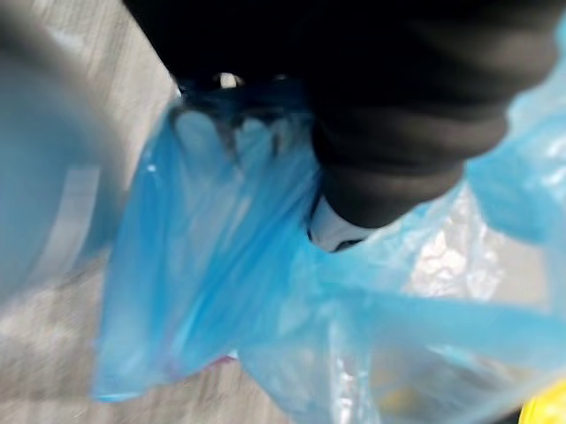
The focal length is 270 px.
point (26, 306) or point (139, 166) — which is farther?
point (26, 306)

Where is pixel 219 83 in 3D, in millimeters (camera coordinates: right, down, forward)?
(-22, -43, 84)

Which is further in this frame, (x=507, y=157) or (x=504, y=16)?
(x=507, y=157)

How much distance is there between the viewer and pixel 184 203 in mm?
92

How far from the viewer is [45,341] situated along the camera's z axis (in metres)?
0.432

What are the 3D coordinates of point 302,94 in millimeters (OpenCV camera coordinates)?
(3, -33, 70)

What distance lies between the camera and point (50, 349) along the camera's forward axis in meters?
0.437

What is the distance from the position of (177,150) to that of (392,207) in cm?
6.8

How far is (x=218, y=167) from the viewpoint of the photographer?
88mm

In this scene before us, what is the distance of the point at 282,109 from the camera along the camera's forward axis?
0.077 m

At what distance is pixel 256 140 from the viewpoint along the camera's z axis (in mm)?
83

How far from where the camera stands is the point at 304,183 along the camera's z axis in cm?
8.5

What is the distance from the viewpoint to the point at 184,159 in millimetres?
87

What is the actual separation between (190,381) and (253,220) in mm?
618

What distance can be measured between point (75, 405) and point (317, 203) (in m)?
0.620

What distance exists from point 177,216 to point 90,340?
53.1cm

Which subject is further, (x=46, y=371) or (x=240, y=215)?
(x=46, y=371)
